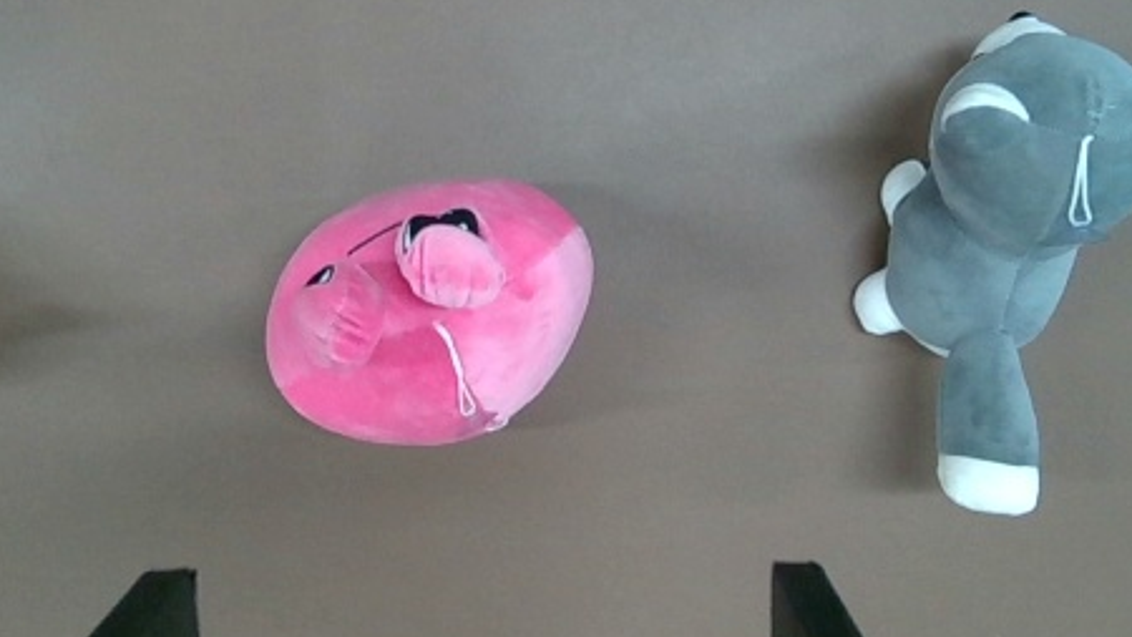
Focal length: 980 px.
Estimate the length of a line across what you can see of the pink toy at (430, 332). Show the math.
Physical size ≈ 14.1 cm
Edges: (430, 185), (430, 444)
Apparent size = 444 - 185 = 259 px
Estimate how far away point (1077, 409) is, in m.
0.638
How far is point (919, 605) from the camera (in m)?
0.647
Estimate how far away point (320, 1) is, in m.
0.621
